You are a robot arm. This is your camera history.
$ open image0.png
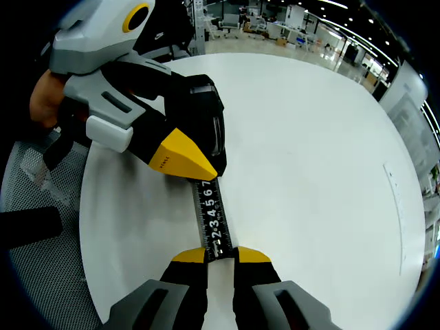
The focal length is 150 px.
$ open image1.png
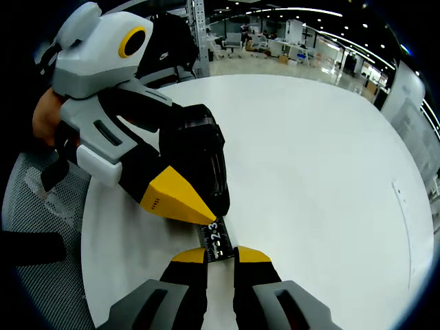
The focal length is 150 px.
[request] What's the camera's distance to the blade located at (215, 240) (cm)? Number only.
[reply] 10.6
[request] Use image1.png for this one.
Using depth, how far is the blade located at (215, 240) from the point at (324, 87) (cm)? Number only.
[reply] 62.5
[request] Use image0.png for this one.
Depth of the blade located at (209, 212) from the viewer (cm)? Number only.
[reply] 11.8
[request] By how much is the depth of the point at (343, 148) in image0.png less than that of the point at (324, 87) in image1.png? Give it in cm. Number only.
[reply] 19.8
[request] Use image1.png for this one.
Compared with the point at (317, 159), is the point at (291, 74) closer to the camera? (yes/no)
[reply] No.
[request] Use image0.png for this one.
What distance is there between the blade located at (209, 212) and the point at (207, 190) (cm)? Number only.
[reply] 2.0
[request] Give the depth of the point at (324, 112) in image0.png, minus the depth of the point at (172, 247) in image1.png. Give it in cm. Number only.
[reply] 8.5
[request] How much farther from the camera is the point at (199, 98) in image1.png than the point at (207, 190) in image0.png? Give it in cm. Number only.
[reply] 15.4
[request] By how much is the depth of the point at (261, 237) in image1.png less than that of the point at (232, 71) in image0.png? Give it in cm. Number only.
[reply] 12.3
